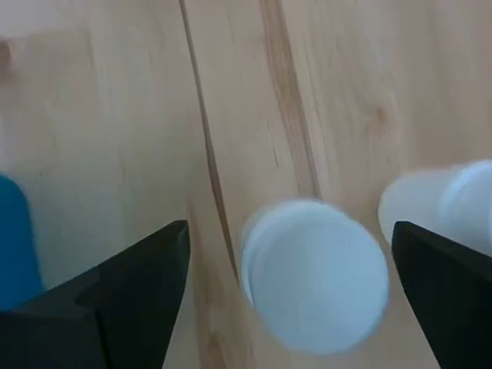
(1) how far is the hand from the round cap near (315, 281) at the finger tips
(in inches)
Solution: 0.8 inches
